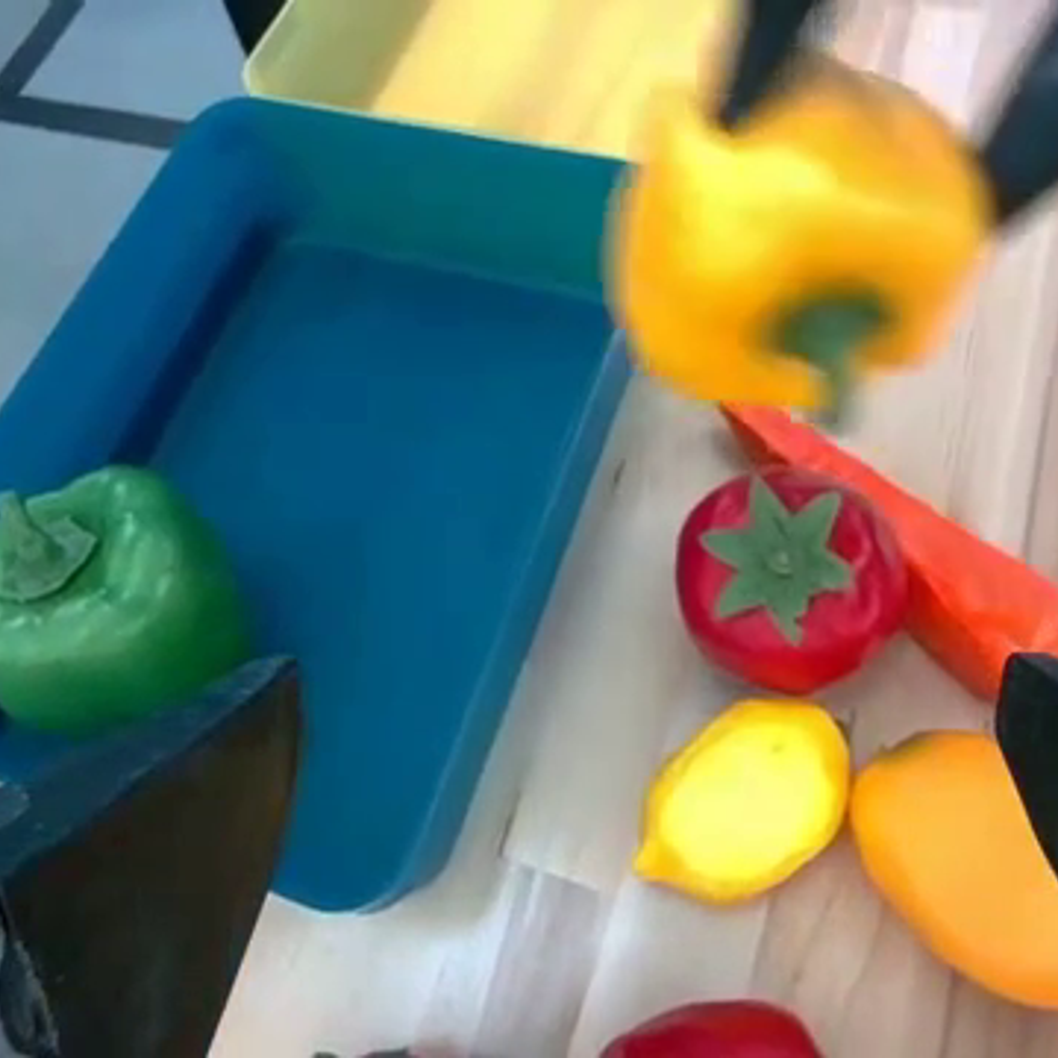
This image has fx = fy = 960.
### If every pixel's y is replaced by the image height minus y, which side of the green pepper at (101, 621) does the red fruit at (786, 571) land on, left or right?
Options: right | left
right

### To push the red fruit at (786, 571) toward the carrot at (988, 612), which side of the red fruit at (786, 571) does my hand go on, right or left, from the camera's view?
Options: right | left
left

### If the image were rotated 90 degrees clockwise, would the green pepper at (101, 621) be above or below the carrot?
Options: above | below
above

